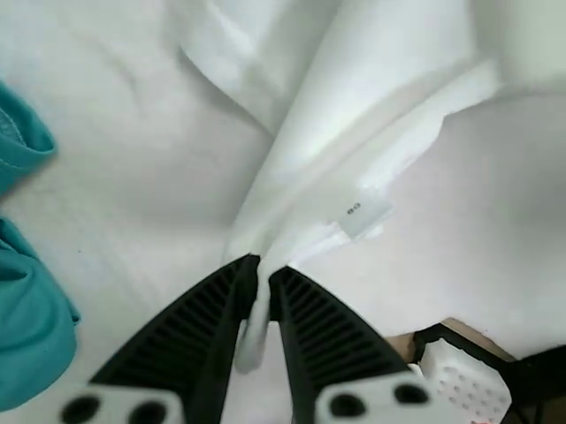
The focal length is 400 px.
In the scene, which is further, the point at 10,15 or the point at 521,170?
the point at 521,170

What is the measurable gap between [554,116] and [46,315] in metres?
0.240

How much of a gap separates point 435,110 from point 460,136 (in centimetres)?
2.3

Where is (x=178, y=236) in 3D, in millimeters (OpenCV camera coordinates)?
(-49, 11, 187)

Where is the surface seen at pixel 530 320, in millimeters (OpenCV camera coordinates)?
(134, 59, 217)

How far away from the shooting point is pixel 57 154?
16.7cm

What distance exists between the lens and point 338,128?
0.494 ft

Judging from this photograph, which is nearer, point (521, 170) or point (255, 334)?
point (255, 334)

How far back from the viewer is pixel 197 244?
0.620ft

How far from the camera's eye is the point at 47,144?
15.8 cm

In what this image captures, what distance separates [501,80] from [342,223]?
85 millimetres

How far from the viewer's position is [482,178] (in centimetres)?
17.7

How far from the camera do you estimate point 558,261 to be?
7.85 inches

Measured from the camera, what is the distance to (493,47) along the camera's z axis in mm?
152

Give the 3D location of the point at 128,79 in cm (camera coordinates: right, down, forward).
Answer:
(-5.9, -5.1, 15.4)

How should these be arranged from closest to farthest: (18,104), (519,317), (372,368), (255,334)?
(372,368) → (255,334) → (18,104) → (519,317)

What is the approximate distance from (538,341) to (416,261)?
96mm

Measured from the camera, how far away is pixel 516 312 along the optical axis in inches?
8.43

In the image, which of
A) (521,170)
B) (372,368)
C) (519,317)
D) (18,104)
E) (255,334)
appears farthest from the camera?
(519,317)

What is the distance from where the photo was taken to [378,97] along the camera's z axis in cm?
15.0

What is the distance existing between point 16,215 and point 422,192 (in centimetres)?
18.2

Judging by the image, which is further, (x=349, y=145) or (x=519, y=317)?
(x=519, y=317)
